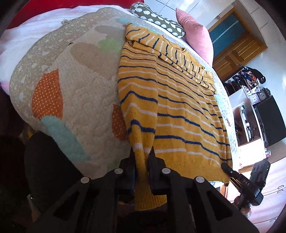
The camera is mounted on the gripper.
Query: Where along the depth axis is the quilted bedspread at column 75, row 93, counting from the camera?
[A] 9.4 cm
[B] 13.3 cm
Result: [B] 13.3 cm
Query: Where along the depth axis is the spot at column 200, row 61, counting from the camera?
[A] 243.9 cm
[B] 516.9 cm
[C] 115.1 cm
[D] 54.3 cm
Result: [D] 54.3 cm
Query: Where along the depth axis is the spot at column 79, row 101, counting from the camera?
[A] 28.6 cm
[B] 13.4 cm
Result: [B] 13.4 cm
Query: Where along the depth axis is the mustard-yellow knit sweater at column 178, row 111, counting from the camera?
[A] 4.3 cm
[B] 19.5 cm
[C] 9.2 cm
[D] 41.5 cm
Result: [B] 19.5 cm
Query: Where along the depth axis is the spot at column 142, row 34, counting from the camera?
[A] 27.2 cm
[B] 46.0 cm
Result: [A] 27.2 cm
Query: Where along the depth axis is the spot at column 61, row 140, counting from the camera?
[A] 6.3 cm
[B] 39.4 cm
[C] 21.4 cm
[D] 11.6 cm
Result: [D] 11.6 cm
